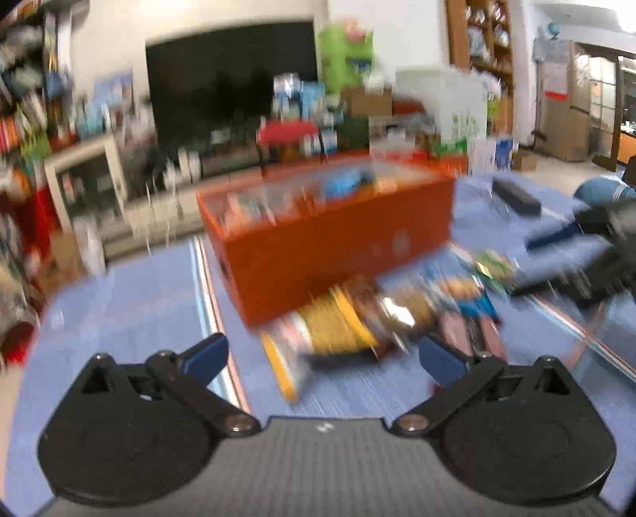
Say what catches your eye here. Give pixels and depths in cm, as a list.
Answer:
- yellow packet [338,325]: 22.8 cm

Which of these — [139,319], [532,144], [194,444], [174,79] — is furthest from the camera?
[532,144]

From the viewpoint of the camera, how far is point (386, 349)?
0.765 ft

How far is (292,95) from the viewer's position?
148.5cm

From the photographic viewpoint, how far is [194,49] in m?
1.229

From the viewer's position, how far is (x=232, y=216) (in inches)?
11.47

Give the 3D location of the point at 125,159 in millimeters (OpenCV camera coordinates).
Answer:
(-1070, -554, 1221)

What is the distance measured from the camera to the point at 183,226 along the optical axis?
1398mm

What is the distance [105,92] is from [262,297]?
83.04 inches

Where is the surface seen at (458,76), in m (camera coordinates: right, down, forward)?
(0.900, -1.303, 1.615)

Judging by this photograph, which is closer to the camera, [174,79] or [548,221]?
[548,221]

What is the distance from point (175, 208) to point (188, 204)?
74mm

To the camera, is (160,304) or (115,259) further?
(115,259)

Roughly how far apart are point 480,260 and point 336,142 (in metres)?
1.430

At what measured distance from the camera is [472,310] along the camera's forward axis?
0.245 metres

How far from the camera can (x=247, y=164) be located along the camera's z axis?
1452 millimetres

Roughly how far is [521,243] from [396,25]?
2419mm

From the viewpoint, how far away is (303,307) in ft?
0.970
